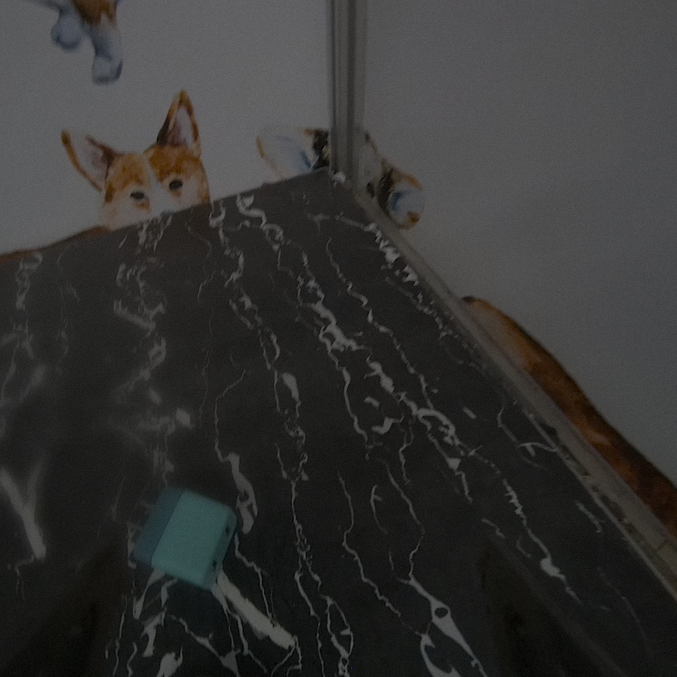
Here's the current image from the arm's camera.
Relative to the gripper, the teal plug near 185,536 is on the left.
